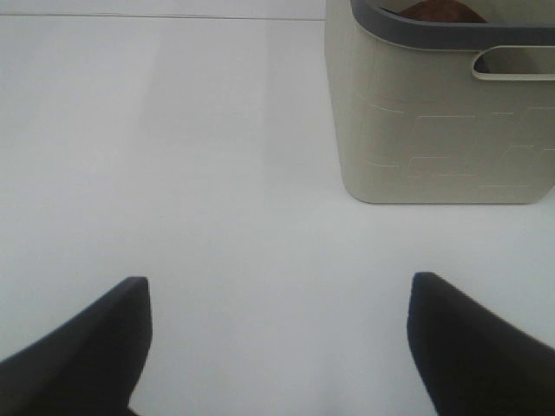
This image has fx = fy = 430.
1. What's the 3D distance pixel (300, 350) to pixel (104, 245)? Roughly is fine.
0.21 m
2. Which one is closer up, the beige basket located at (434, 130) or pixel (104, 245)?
the beige basket located at (434, 130)
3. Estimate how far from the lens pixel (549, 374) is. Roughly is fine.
0.07 m
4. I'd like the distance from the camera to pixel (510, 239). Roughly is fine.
0.43 m
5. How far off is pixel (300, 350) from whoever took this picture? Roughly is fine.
0.36 m
